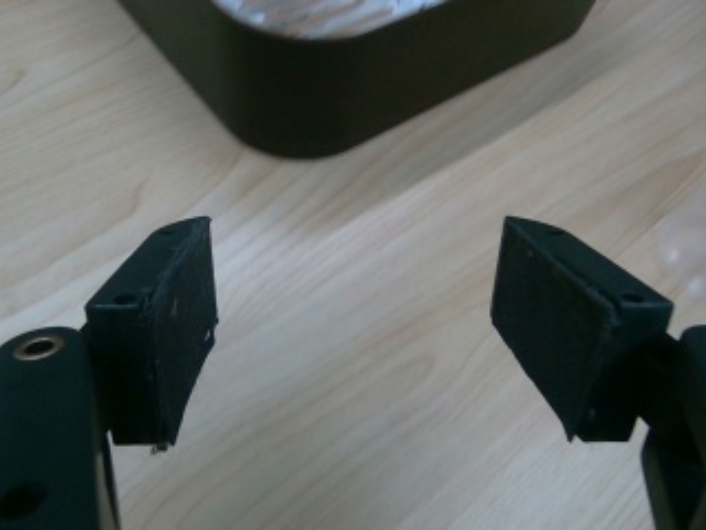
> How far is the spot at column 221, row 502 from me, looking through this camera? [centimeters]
approx. 14.8 cm
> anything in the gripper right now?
No, nothing between the fingers.
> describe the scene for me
Two black gripper fingers sit open on the left and right over a light wood-grain surface. At the top is part of a dark, round-cornered container with something shiny and silvery inside. A faint, blurry clear or pale patch shows at the right edge.
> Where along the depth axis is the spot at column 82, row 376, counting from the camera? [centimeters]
approx. 6.4 cm
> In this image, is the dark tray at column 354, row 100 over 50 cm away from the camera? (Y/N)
N
